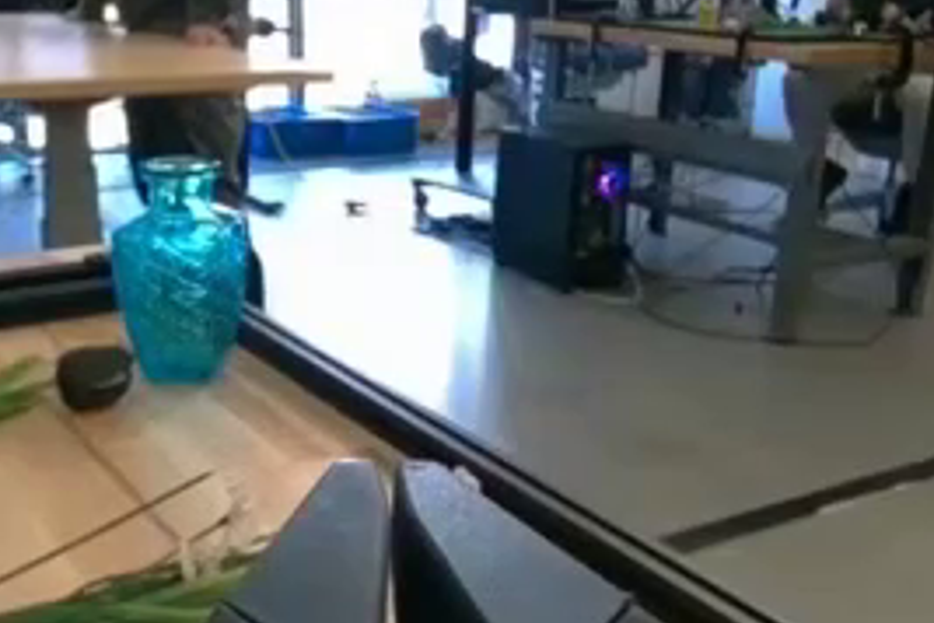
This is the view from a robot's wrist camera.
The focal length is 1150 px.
will need to grip the blue vase at (180,250), how wide is it
[centimetres]

approx. 7.4 cm

How long is the blue vase at (180,250) in actual size (centimetres)?

approx. 12.9 cm

Checking: how far is the blue vase at (180,250) from my camera right now (centimetres)?

approx. 63.8 cm

